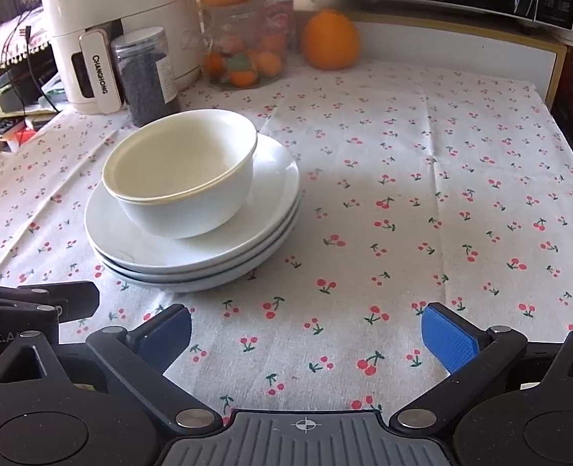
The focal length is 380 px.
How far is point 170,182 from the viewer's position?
0.981 feet

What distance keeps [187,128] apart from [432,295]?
232 millimetres

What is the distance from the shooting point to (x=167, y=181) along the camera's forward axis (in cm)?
29.8

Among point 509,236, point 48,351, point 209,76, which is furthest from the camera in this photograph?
point 209,76

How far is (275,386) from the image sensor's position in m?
0.214

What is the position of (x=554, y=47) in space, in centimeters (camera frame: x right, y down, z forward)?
(48.4, -33.2, 49.7)

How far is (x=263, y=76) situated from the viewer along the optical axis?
0.525 m

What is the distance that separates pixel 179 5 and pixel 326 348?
48.9 cm

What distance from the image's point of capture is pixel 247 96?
1.638 ft

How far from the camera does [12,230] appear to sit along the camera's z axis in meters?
0.340

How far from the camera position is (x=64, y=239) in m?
0.323

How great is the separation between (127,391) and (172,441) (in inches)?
0.76

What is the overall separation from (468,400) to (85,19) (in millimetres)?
564

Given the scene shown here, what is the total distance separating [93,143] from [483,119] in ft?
1.734

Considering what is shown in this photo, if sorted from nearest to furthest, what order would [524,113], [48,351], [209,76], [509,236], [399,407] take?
1. [48,351]
2. [399,407]
3. [509,236]
4. [524,113]
5. [209,76]

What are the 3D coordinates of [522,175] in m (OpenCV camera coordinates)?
(0.254, -0.060, 0.348)

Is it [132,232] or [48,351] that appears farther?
[132,232]

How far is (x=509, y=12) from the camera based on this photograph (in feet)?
1.489

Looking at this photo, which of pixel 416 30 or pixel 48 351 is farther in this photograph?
pixel 416 30

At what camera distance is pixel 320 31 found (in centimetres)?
52.4

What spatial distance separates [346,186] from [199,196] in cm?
16.7

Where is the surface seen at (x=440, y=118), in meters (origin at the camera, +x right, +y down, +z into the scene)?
(0.199, -0.147, 0.444)

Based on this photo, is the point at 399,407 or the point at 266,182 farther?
the point at 266,182
